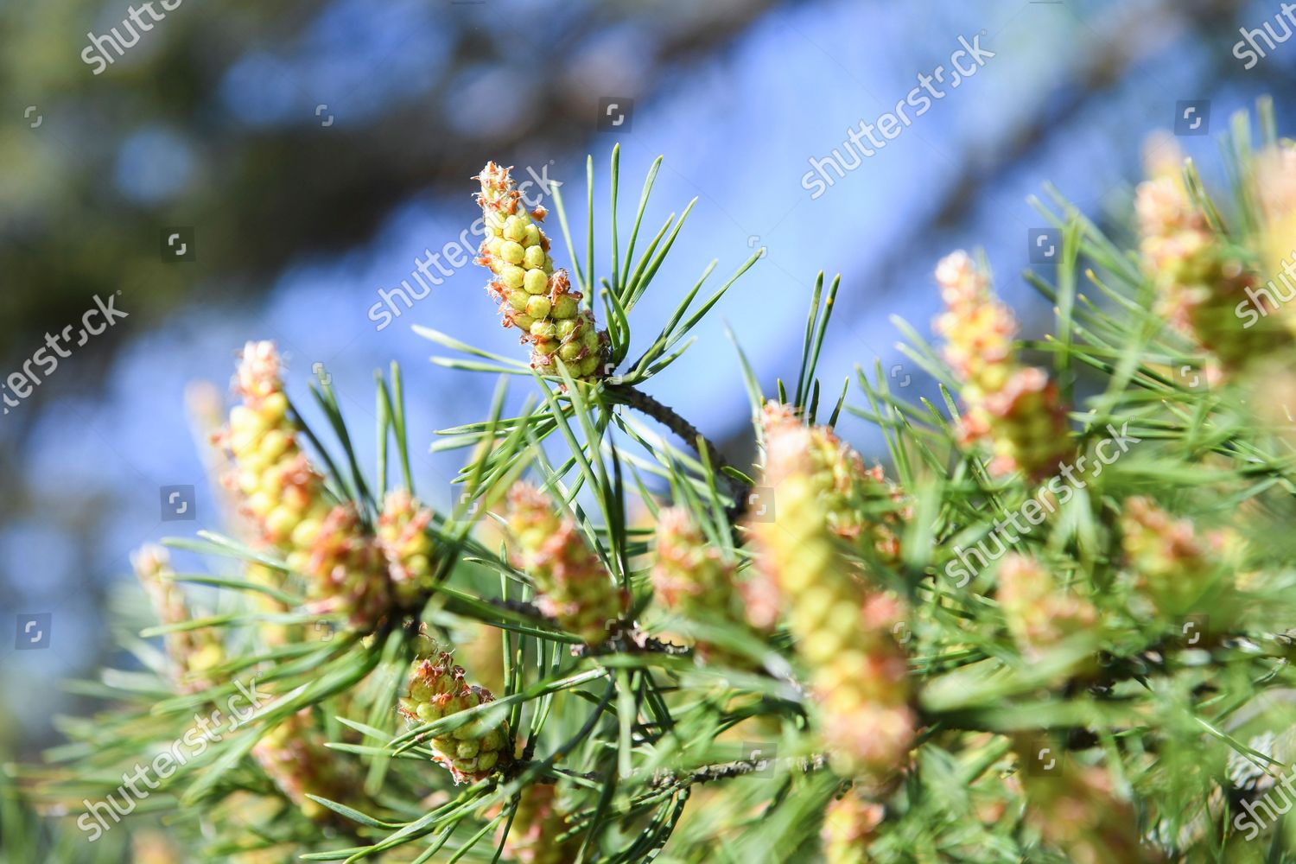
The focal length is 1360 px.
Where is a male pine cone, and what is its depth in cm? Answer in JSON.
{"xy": [533, 282], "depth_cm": 19.8}
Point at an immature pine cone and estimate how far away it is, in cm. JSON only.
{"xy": [835, 615], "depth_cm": 13.4}
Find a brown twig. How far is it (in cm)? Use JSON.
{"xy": [687, 435], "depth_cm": 20.6}
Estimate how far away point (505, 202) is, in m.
0.20
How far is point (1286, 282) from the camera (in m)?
0.16
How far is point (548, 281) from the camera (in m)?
0.20
